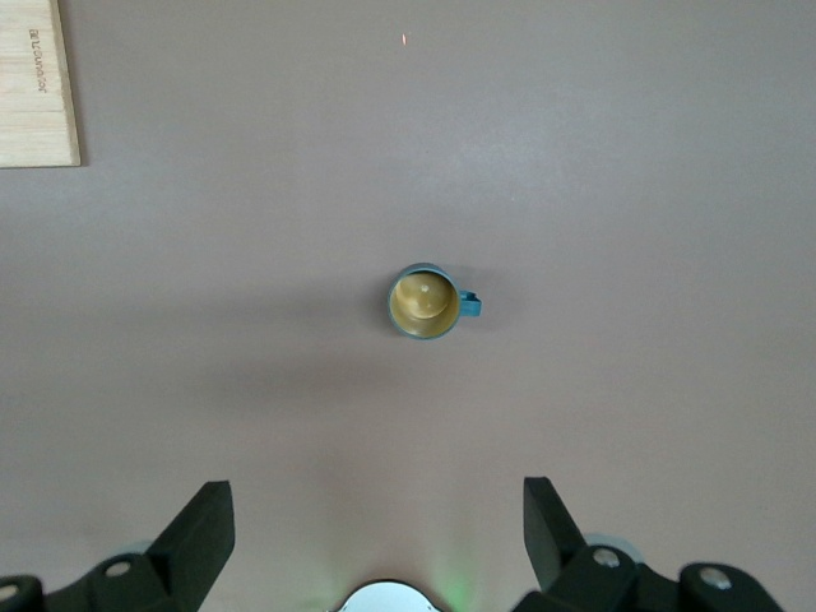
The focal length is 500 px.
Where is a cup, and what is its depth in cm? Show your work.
Position in the image: (426, 302)
Opposite edges: (411, 265), (448, 332)
Size in the image = sqrt((448 - 411)**2 + (332 - 265)**2) = 77 px
Actual size ~ 9.4 cm
Depth = focal length * actual size / size in the image = 500 * 9.4 / 77 = 61.0 cm
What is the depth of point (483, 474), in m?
0.692
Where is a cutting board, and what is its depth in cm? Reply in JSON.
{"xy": [38, 126], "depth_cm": 61.5}
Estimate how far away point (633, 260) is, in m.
0.626
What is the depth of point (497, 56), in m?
0.586
